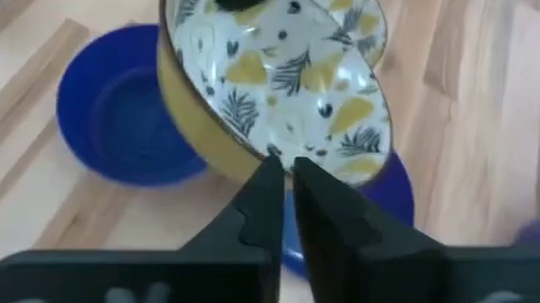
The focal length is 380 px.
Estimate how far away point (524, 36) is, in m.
0.42
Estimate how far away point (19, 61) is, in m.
0.28
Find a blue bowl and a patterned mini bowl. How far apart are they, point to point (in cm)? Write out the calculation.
Blue bowl: pixel (117, 128), depth ≈ 27.7 cm
Patterned mini bowl: pixel (271, 88), depth ≈ 20.2 cm
Difference in the image plane ≈ 11.2 cm
Depth difference = 27.7 - 20.2 = 7.5 cm
Straight-line distance = sqrt(difference in the image plane^2 + depth difference^2) = sqrt(11.2^2 + 7.5^2) = 13.5 cm
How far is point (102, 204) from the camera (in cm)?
25.1
